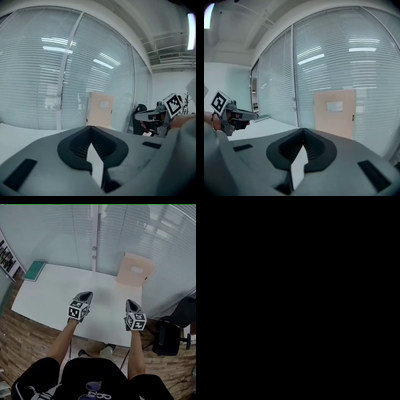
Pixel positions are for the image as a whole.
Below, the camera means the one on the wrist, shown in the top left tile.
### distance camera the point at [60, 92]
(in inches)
13.7 in.

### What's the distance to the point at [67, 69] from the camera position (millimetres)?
380 mm.

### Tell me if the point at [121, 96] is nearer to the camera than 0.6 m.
No.

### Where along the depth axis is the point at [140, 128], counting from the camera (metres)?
0.893 m.

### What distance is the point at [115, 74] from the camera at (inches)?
26.6 in.

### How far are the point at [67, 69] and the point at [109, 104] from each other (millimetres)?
452 mm.

